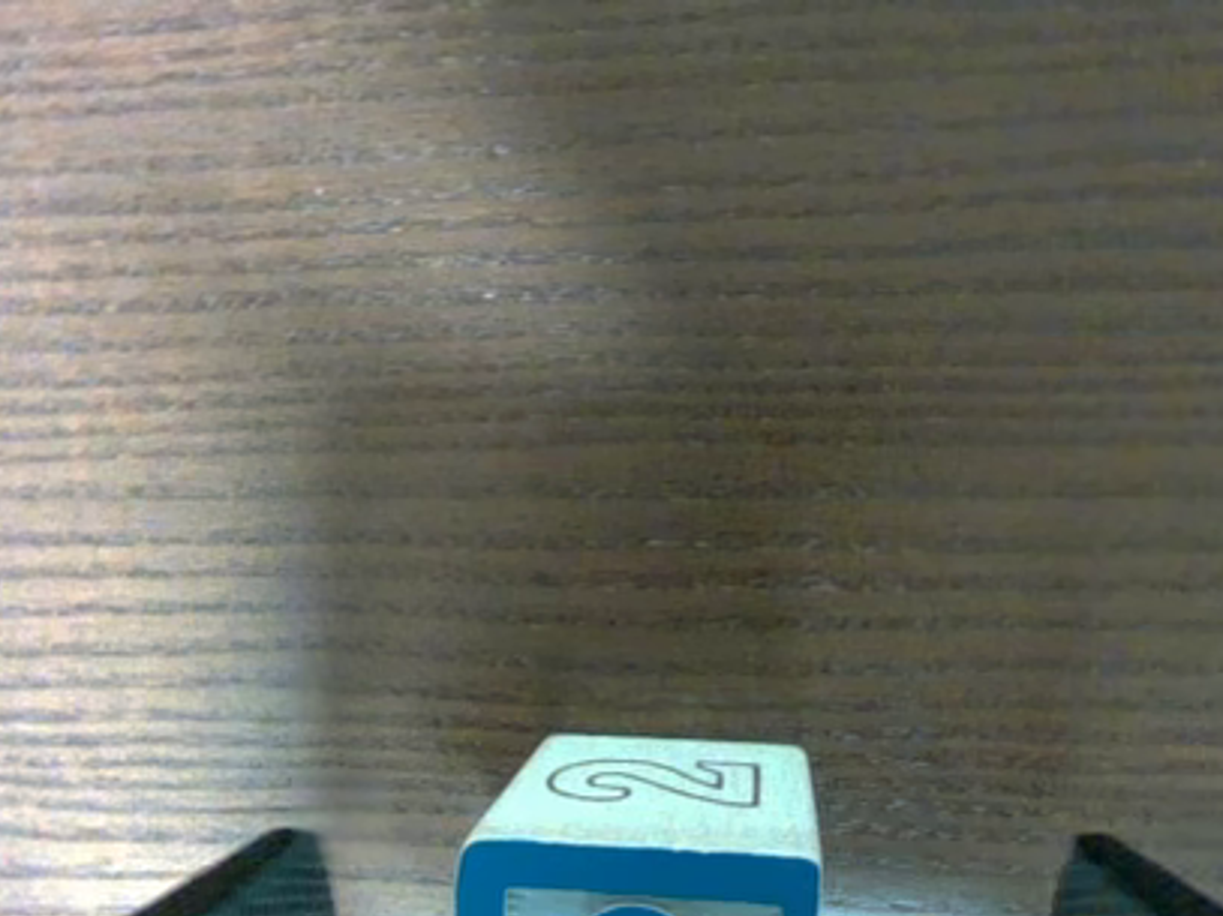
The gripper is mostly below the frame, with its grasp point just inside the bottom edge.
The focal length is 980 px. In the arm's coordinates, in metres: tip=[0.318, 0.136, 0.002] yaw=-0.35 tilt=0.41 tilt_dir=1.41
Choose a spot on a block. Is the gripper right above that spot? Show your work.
Block: at (638, 875)
Going straight down, the gripper lands at: (674, 887)
Gap right in the image ~ -0.001 m
Gap up in the image ~ 0.007 m
Image right, in the arm's axes = (cos(yaw), sin(yaw)) = (cos(-0.35), sin(-0.35)) = (0.939, -0.343)
Image up, in the arm's axes = (-sin(yaw), cos(yaw)) = (0.343, 0.939)
Move = gap right * image right + gap up * image up = -0.001 * (0.939, -0.343) + 0.007 * (0.343, 0.939) = (0.001, 0.007) m
Goal = tip + move = (0.318, 0.136) + (0.001, 0.007) = (0.319, 0.143) m
Distance to move = sqrt(0.001**2 + 0.007**2) = 0.007 m
Lined up (within 0.02 m)? 0.007 < 0.02, so yes
